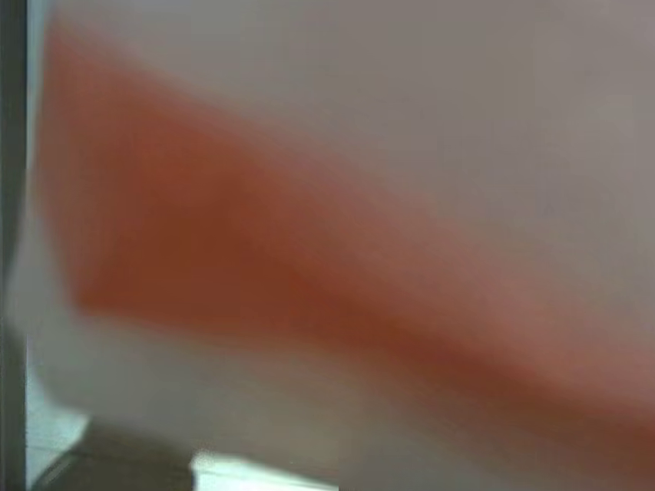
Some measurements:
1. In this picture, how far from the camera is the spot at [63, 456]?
The camera is 0.475 m from the spot at [63, 456].
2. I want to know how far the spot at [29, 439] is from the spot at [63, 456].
Looks like 0.031 m.
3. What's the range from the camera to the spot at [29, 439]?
The depth is 0.469 m.
